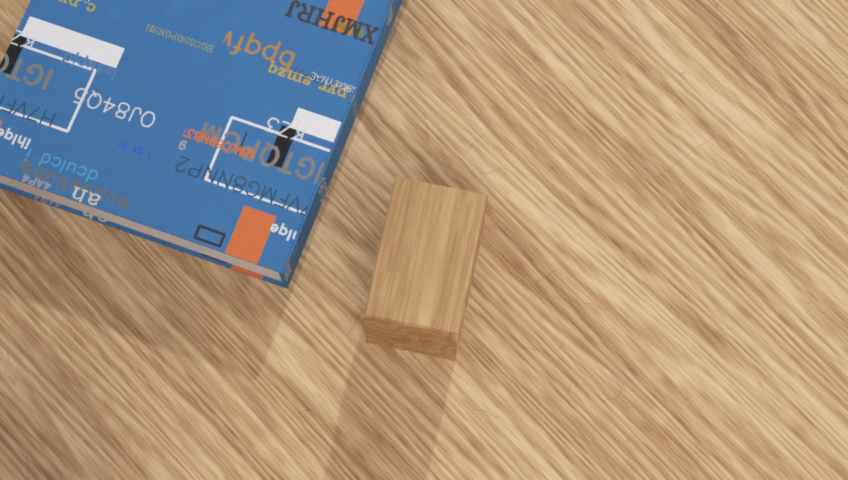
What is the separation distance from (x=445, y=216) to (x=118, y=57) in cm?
16.3

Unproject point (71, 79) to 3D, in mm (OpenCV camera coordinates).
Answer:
(-152, -69, 702)

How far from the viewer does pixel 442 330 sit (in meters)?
0.65

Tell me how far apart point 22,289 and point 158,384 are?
2.88 inches

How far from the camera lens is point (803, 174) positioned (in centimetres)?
71.7

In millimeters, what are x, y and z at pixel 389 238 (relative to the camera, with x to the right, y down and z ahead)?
(-14, -1, 658)

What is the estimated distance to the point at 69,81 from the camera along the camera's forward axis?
702 mm

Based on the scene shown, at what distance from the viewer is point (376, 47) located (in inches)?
28.10

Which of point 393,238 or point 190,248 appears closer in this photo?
point 393,238

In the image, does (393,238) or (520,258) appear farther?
(520,258)

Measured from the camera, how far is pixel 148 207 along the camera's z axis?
685 millimetres

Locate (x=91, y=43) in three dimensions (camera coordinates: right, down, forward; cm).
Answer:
(-14.4, -8.5, 70.7)

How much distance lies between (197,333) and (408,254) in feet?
0.34

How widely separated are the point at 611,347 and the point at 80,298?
0.23 m

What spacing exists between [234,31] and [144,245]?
101mm

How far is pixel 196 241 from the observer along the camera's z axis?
0.68 metres

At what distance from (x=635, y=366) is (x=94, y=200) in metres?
0.24

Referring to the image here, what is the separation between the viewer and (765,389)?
689mm

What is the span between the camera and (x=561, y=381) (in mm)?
689

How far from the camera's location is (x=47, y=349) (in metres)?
0.69
